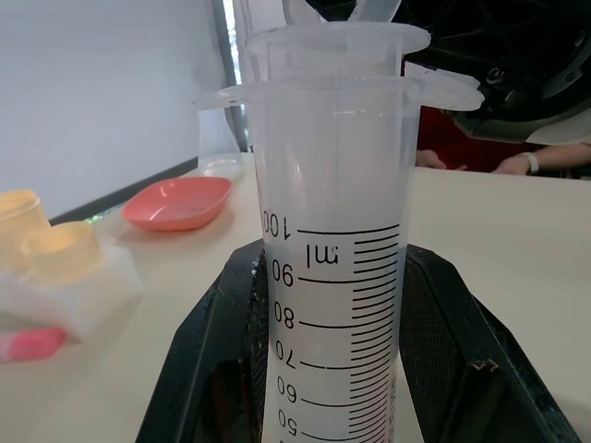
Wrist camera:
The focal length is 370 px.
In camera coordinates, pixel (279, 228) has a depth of 7.8 cm.
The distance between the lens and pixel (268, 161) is 7.6 cm.
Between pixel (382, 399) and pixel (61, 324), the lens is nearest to pixel (382, 399).
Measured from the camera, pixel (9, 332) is 32.6 cm away.
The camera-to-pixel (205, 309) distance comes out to 6.8 cm.
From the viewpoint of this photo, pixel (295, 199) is 7.3 cm away.
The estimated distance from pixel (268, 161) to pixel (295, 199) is 1.0 cm.
